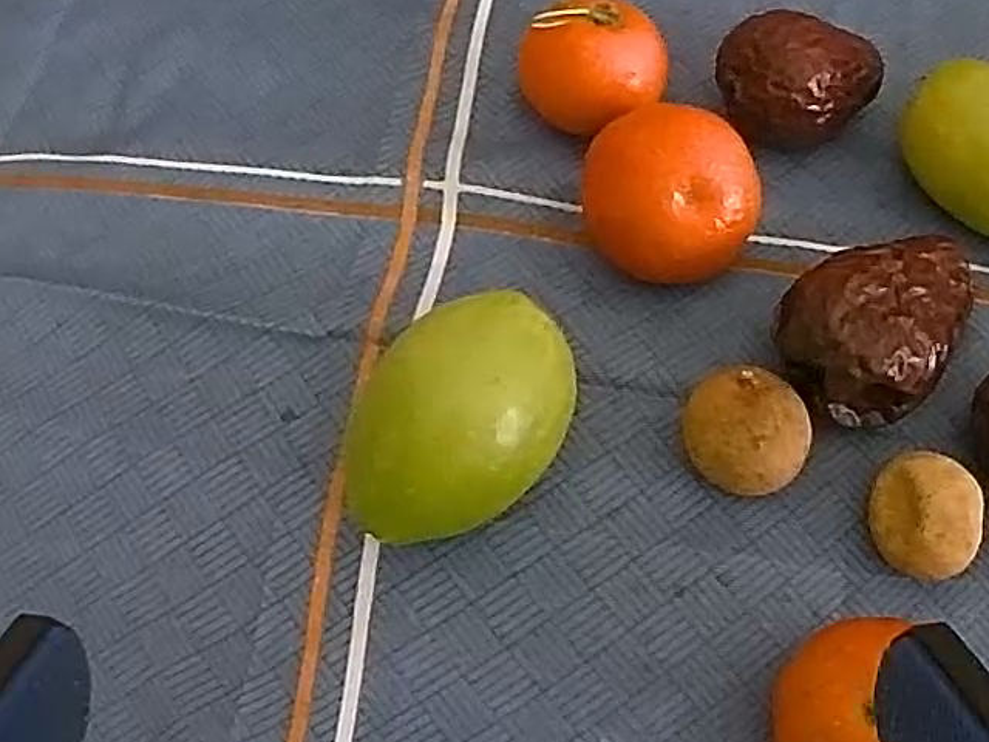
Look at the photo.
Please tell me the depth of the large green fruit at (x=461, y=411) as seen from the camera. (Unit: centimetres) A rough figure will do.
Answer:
Looks like 17 centimetres.
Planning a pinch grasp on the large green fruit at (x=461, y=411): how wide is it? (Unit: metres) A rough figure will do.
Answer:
Somewhere near 0.04 metres.
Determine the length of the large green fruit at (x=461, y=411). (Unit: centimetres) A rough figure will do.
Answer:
Best guess, 5 centimetres.
